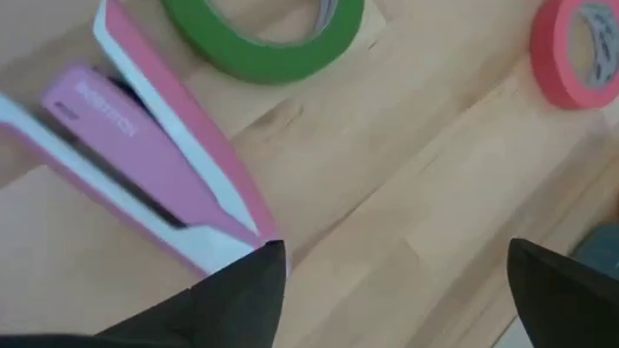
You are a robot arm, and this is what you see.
After giving the photo a quarter turn to the right, is the gripper below or above the green roll near (264,62)?
below
In a mirrored copy of the camera image, which side of the green roll near (264,62) would the pink stapler near (148,159) appear on: right or left?
right
The pink stapler near (148,159) lands on which side, right or left, if the image is flipped side-to-side?
right
